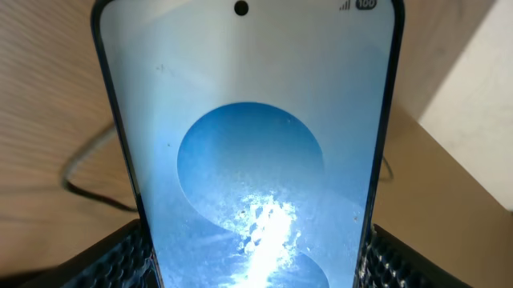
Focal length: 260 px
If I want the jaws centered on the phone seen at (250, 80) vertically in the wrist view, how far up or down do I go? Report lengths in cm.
5.7 cm up.
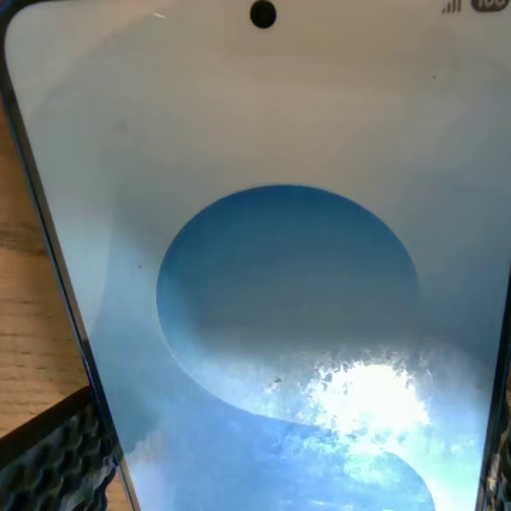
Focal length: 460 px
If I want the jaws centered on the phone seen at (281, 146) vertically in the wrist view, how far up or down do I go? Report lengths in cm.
5.7 cm up.
